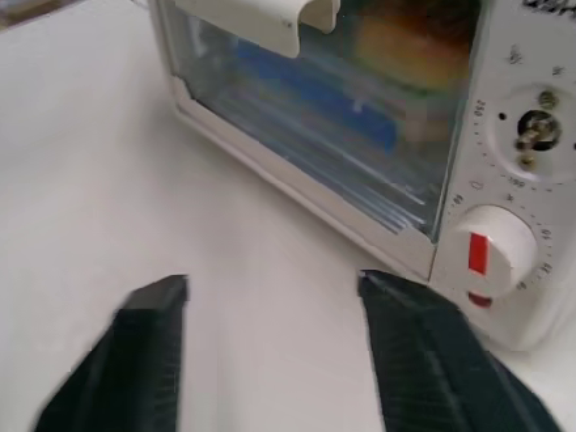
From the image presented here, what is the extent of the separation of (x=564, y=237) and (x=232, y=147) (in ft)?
0.760

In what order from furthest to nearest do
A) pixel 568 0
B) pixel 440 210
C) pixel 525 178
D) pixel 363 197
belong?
pixel 363 197
pixel 440 210
pixel 525 178
pixel 568 0

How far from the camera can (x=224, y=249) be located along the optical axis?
338mm

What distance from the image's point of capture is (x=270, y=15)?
23.1 centimetres

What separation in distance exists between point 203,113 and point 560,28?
26.7 cm

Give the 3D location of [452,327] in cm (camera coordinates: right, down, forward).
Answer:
(2.3, 1.6, 7.3)

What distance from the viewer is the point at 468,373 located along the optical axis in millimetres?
65

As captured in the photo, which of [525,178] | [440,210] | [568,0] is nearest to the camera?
[568,0]

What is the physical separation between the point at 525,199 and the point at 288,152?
172 mm

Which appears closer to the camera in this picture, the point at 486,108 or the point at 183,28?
the point at 486,108

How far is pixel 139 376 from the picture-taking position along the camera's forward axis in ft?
0.215

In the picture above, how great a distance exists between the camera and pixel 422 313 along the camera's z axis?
75 millimetres

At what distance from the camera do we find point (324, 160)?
1.093ft

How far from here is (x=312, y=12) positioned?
0.811ft

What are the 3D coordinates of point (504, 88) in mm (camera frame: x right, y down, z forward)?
(79, -46, 196)

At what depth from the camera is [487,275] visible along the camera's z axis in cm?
23.0

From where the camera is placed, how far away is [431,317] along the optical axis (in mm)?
75

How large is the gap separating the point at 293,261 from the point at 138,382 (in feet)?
0.853

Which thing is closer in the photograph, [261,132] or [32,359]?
[32,359]

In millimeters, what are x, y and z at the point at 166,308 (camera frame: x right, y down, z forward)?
(-20, 15, 81)

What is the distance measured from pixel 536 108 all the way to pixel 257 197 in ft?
0.707

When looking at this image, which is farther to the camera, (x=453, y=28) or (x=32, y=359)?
(x=32, y=359)
